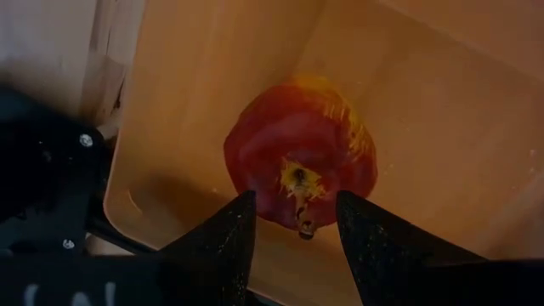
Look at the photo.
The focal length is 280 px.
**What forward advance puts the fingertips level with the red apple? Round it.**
approx. 1 cm

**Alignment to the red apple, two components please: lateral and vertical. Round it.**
right by 0 cm, up by 2 cm

